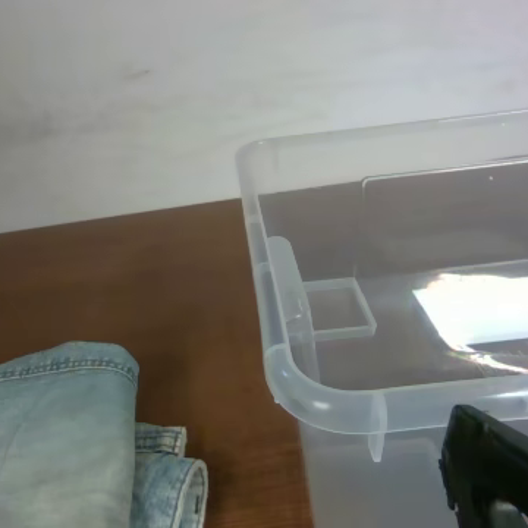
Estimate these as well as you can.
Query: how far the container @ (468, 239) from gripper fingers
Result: Looks like 36.9 cm.
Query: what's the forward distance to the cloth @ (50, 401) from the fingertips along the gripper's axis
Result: It's 14.6 cm.
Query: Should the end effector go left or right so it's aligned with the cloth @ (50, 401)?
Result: That's left.
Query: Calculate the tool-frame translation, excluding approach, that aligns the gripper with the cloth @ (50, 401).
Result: In the gripper frame, pointing the fingers straight at the cloth @ (50, 401) calls for a shift of 9.8 cm left and 12.4 cm down.
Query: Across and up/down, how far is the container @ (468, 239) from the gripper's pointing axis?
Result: It's 20.9 cm right and 8.2 cm down in the gripper's frame.
